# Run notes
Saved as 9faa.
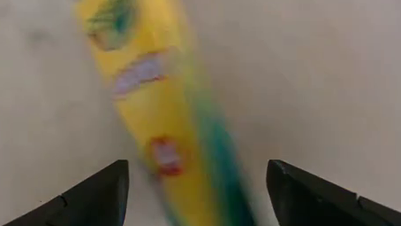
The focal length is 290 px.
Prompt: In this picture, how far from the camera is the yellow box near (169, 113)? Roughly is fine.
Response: 88 millimetres.

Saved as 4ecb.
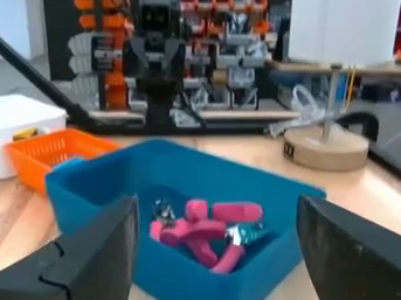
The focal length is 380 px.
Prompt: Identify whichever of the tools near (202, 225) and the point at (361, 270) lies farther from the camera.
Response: The tools near (202, 225).

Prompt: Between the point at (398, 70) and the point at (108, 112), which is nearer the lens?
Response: The point at (108, 112).

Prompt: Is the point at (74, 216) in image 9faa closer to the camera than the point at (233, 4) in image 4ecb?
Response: Yep.

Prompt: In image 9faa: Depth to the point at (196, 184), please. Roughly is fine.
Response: 92 millimetres.

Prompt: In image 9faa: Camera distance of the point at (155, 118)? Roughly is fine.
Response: 89 millimetres.

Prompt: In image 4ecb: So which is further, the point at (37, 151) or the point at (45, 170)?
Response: The point at (37, 151).

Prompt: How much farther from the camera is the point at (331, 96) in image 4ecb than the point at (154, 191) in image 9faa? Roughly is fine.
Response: 518 millimetres.

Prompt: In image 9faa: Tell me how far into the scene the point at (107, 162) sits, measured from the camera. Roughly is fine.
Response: 116 millimetres.

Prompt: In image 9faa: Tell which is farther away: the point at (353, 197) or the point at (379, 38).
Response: The point at (379, 38).

